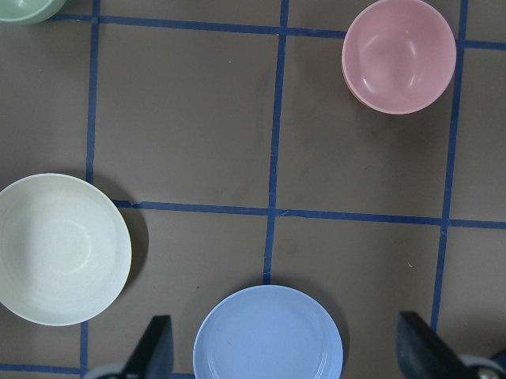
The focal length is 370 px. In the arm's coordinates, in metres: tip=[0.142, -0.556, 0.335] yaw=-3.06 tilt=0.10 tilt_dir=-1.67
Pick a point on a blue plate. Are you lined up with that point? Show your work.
Blue plate: pixel (267, 332)
Going straight down, the gripper lands at: (260, 228)
Gap right in the image: about 0.007 m
Gap up in the image: about -0.143 m
Image right, in the arm's axes = (cos(yaw), sin(yaw)) = (cos(-3.06), sin(-3.06)) = (-0.997, -0.082)
Image up, in the arm's axes = (-sin(yaw), cos(yaw)) = (0.082, -0.997)
Move = gap right * image right + gap up * image up = 0.007 * (-0.997, -0.082) + (-0.143) * (0.082, -0.997) = (-0.019, 0.142) m
Target = tip + move = (0.142, -0.556) + (-0.019, 0.142) = (0.123, -0.414) m
Length of the move = sqrt((-0.019)^2 + 0.142^2) = 0.143 m
Lined up (within 0.02 m)? 0.143 >= 0.02, so no
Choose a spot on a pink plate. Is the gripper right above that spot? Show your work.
Pink plate: pixel (399, 51)
Going straight down, the gripper lands at: (260, 228)
Gap right in the image: about 0.185 m
Gap up in the image: about 0.231 m
Image right, in the arm's axes = (cos(yaw), sin(yaw)) = (cos(-3.06), sin(-3.06)) = (-0.997, -0.082)
Image up, in the arm's axes = (-sin(yaw), cos(yaw)) = (0.082, -0.997)
Move = gap right * image right + gap up * image up = 0.185 * (-0.997, -0.082) + 0.231 * (0.082, -0.997) = (-0.166, -0.245) m
Target = tip + move = (0.142, -0.556) + (-0.166, -0.245) = (-0.024, -0.801) m
Length of the move = sqrt((-0.166)^2 + (-0.245)^2) = 0.296 m
Lined up (within 0.02 m)? 0.296 >= 0.02, so no
